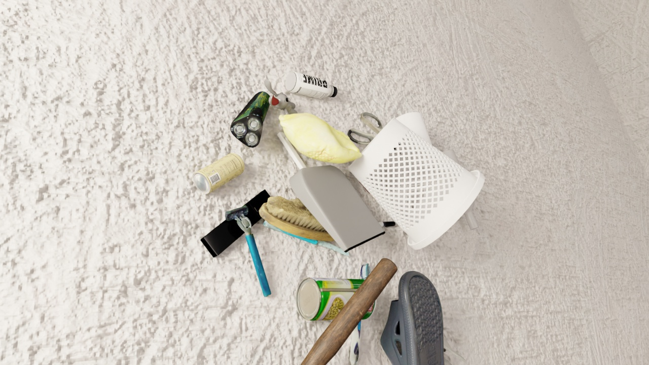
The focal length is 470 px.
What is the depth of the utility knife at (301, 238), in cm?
80.6
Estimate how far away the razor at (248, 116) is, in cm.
81.4
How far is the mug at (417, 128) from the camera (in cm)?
108.8
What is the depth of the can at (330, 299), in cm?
75.7
